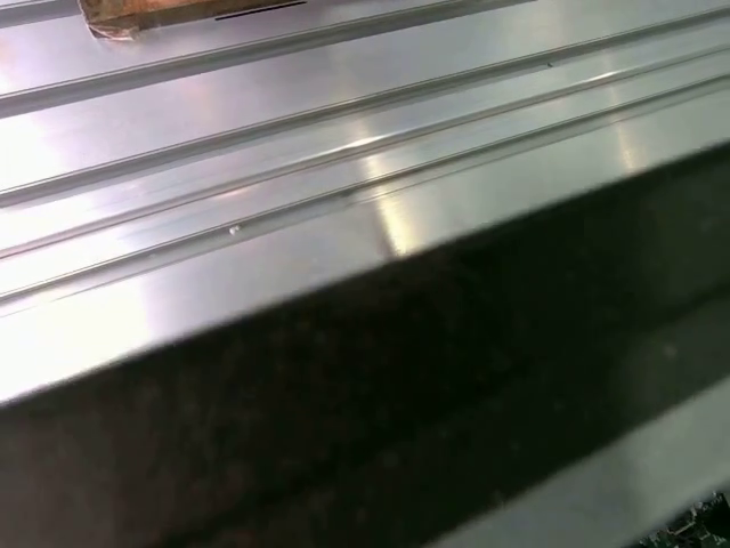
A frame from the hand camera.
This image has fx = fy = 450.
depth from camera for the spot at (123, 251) 7.3 inches.
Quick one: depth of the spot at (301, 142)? 8.2 inches.
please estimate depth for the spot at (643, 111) 10.0 inches.
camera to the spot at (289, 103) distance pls 8.1 inches.
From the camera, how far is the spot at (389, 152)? 8.6 inches.
